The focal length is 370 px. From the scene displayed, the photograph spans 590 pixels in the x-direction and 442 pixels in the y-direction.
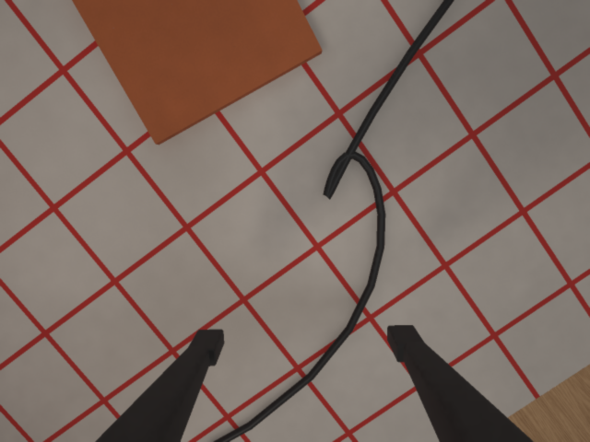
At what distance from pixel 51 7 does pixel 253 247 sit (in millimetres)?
160

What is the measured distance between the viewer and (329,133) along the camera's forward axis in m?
0.20

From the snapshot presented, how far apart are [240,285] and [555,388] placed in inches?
46.62

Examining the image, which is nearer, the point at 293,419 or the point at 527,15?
the point at 527,15

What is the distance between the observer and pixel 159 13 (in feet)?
0.61

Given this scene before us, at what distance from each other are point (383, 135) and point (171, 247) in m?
0.13

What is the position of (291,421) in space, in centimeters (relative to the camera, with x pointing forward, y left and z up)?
(22.2, 0.2, -11.9)

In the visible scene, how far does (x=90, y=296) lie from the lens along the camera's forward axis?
21.1 centimetres

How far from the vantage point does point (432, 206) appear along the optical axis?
206 mm

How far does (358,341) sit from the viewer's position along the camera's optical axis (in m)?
0.21

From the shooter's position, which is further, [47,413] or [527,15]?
[47,413]

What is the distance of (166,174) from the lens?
202mm

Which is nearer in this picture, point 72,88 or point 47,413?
point 72,88

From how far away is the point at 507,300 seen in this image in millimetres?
213

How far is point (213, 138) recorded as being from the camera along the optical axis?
0.20m

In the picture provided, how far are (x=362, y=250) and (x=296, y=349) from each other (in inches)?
2.72

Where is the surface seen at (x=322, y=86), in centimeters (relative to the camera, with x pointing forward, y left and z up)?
(19.7, -1.4, 7.1)
